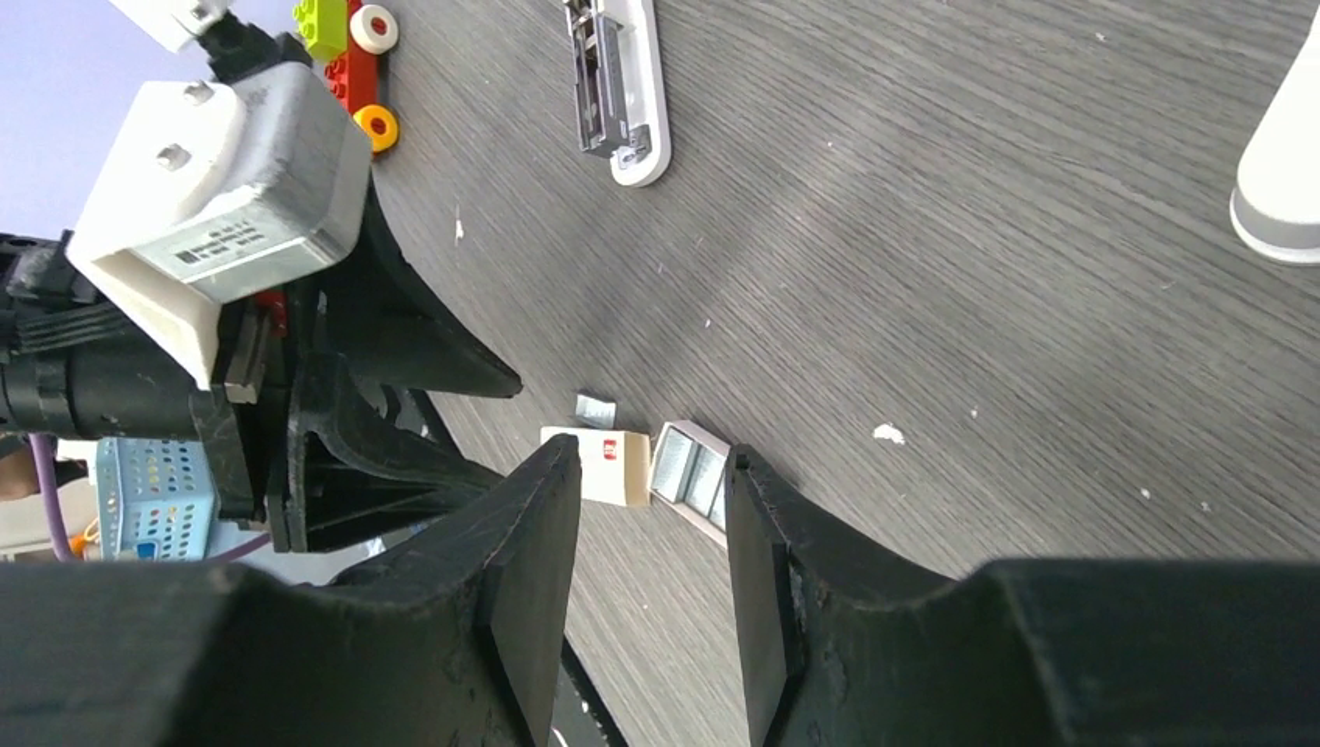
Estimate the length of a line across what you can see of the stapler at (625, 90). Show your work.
Actual span ≈ 3.6 cm
Endpoints: (574, 96), (664, 86)
Span in pixels = sqrt((664 - 574)^2 + (96 - 86)^2) = 91 px
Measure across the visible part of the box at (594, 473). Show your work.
Actual span ≈ 3.0 cm
Endpoints: (593, 500), (597, 430)
Span in pixels = sqrt((597 - 593)^2 + (500 - 430)^2) = 70 px
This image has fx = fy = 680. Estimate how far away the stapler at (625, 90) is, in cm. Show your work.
Distance from the camera = focal length * actual span / span in pixels = 680 * 3.6 / 91 = 26.9 cm
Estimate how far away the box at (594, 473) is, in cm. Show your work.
Distance from the camera = focal length * actual span / span in pixels = 680 * 3.0 / 70 = 29.1 cm
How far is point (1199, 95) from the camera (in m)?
0.16
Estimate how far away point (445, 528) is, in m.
0.09
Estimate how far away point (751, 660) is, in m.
0.10
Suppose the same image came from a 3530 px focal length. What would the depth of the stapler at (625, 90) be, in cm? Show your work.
Distance from the camera = focal length * actual span / span in pixels = 3530 * 3.6 / 91 = 139.6 cm
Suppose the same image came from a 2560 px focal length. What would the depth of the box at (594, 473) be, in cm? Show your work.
Distance from the camera = focal length * actual span / span in pixels = 2560 * 3.0 / 70 = 109.7 cm
